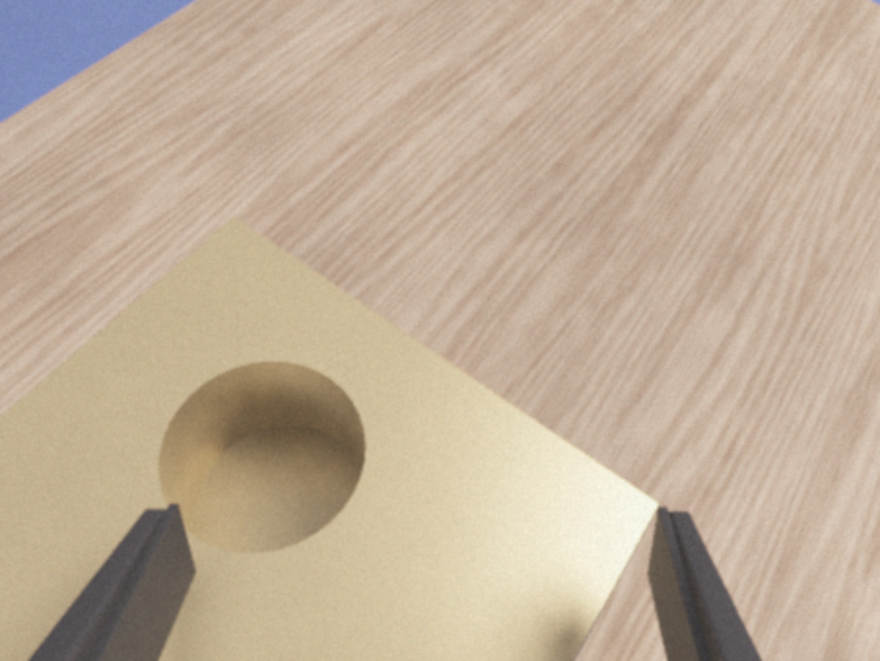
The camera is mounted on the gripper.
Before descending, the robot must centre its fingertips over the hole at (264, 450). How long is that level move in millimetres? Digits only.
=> 34
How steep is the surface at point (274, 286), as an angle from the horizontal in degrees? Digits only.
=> 0
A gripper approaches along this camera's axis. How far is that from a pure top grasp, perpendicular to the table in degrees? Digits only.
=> 29
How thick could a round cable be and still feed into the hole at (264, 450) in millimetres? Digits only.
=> 36
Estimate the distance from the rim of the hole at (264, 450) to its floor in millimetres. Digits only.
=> 33
